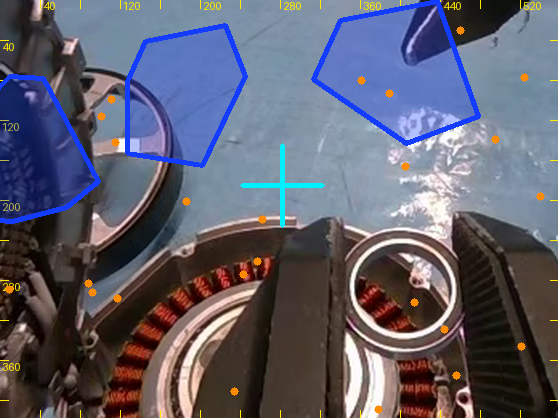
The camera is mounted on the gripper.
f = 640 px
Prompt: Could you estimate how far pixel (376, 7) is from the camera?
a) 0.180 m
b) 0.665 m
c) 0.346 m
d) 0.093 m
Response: c)

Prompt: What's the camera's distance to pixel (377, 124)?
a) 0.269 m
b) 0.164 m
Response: a)

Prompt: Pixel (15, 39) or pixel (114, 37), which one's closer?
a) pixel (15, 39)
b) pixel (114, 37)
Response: a)

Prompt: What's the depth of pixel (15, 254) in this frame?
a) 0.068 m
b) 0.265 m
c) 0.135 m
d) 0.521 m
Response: c)

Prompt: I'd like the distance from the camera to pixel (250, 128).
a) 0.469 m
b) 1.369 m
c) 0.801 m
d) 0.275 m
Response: d)

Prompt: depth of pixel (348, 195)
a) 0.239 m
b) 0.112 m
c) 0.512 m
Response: a)

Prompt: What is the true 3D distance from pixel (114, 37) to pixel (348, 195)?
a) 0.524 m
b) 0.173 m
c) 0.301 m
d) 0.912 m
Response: b)

